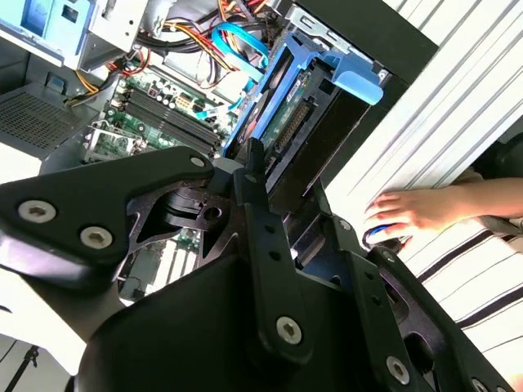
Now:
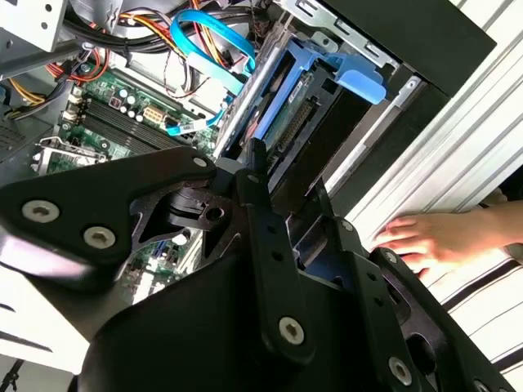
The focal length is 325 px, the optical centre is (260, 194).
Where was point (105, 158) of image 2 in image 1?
[141, 139]
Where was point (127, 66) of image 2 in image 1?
[162, 63]
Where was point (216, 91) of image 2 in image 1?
[236, 83]
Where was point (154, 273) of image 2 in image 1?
[176, 241]
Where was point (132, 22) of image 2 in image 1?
[174, 29]
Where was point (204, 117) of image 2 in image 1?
[224, 105]
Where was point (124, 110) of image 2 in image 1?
[160, 99]
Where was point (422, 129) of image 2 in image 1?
[390, 108]
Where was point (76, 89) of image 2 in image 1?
[121, 82]
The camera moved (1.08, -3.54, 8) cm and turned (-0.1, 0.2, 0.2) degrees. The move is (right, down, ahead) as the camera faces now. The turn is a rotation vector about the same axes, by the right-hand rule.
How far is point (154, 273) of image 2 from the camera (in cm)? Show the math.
In image 1: (176, 241)
Lens distortion: small
Corrected for the turn = (176, 241) rotated by (0.1, -0.2, -0.2) degrees = (175, 241)
Disparity in y = 241 - 273 = -32 px
Pixels from centre = 241 - 194 = 47 px
Depth = (focal length * move down - pixels from centre * move ahead) / disparity = (325 * (-3.54) - 47 * 8) / (-32) = (-1150.5 - 376) / (-32) = -1526.5 / (-32) = 47.7 cm
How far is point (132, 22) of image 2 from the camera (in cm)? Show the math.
In image 1: (174, 29)
Lens distortion: small
Corrected for the turn = (174, 29) rotated by (0.1, -0.2, -0.2) degrees = (172, 28)
Disparity in x = 172 - 132 = 40 px
Pixels from centre = 172 - 260 = -88 px
Depth = (focal length * move right - pixels from centre * move ahead) / disparity = (325 * 1.08 - (-88) * 8) / 40 = (351 - (-704)) / 40 = 1055 / 40 = 26.4 cm
